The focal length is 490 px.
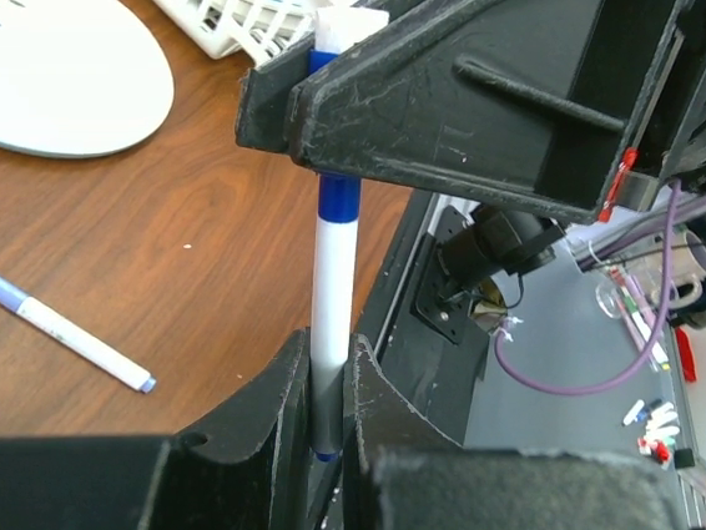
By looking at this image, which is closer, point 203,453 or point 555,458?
point 555,458

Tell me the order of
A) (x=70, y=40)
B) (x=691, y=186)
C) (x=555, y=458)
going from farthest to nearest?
(x=70, y=40) → (x=691, y=186) → (x=555, y=458)

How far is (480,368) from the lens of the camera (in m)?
0.533

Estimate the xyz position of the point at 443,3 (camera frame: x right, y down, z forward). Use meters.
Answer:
(0.016, -0.048, 0.087)

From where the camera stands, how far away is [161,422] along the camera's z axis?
1.037ft

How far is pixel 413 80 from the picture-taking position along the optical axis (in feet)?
0.284

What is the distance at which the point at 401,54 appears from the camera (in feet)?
0.267

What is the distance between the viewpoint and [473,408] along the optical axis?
0.497 metres

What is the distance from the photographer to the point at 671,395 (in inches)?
31.20

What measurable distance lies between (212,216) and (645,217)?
66.4cm

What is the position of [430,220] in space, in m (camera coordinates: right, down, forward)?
(0.098, -0.056, 0.612)

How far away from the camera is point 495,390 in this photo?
532mm

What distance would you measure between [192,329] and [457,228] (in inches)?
15.05

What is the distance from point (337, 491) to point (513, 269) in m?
0.275

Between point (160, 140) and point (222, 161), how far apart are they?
0.187 feet

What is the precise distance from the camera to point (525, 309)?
2.127 ft

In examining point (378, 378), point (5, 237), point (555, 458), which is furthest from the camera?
point (5, 237)

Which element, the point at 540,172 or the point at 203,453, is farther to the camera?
the point at 540,172

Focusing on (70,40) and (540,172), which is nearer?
(540,172)

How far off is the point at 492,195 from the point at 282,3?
392mm

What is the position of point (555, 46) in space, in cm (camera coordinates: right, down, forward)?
(4.6, -4.9, 10.8)

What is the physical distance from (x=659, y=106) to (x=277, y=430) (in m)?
0.121

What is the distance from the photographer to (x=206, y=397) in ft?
1.121
